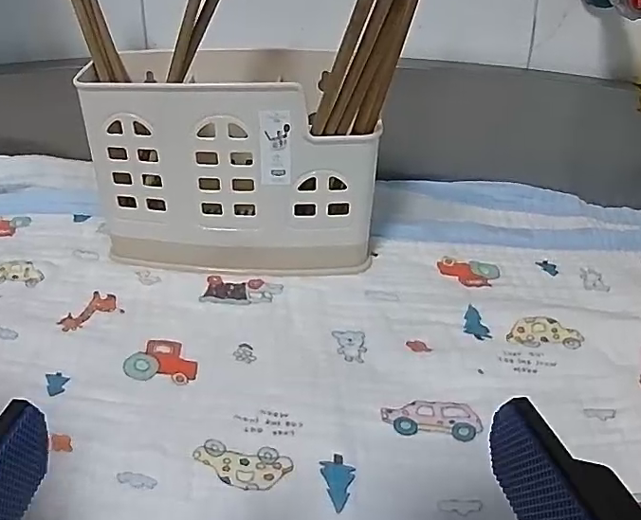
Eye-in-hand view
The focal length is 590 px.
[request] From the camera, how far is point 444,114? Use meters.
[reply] Estimated at 0.472 meters.
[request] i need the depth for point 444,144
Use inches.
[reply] Maybe 19.2 inches.
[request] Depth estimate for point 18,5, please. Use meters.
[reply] Looks like 0.437 meters.
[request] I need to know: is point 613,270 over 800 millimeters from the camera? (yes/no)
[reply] no
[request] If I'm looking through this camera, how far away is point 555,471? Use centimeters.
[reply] That's 8.9 centimeters.
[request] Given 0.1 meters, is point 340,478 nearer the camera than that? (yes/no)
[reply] no
